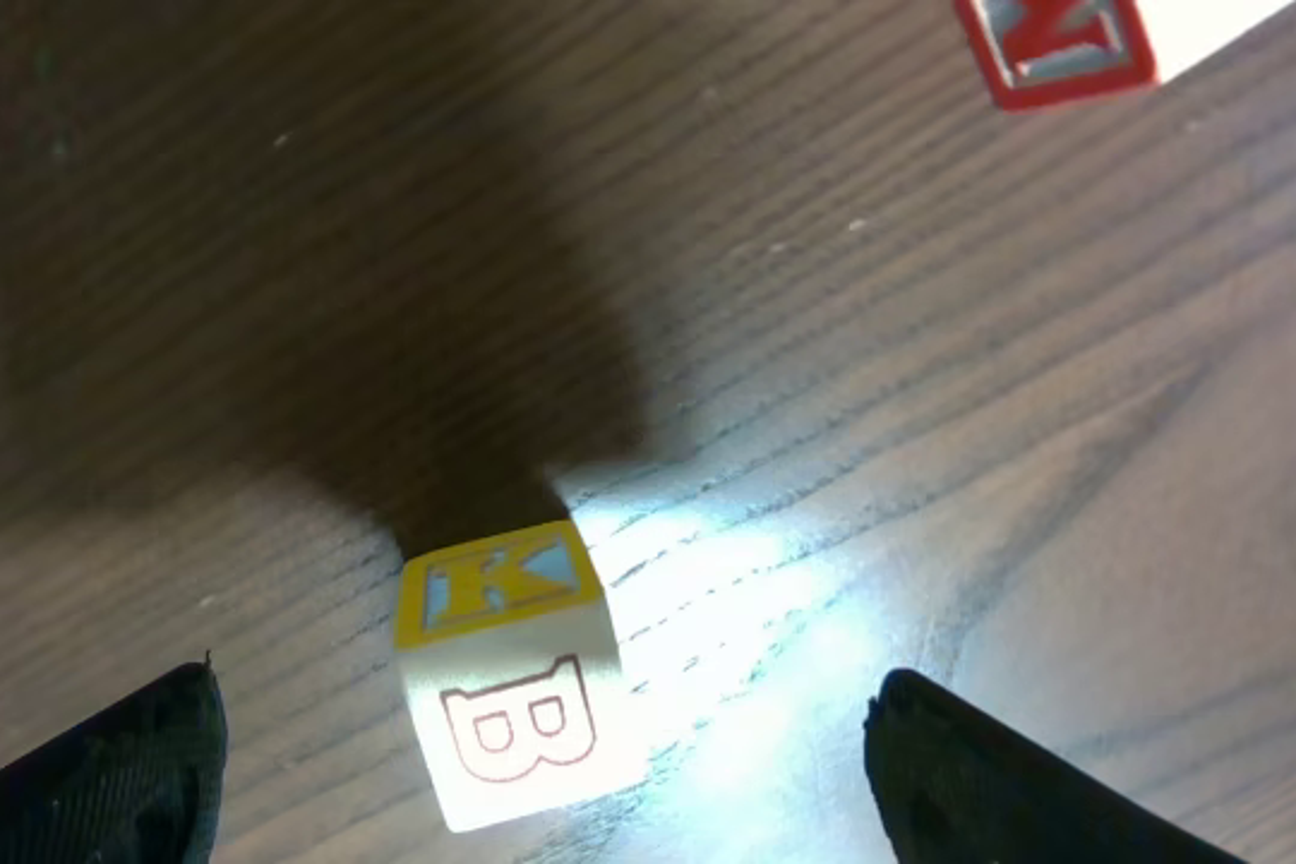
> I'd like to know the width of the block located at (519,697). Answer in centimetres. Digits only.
2.9
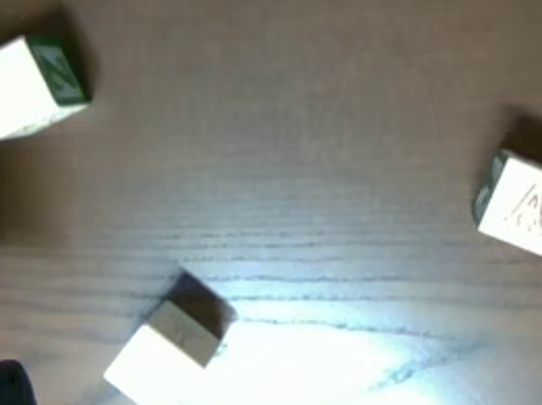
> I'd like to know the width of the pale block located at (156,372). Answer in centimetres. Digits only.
3.3
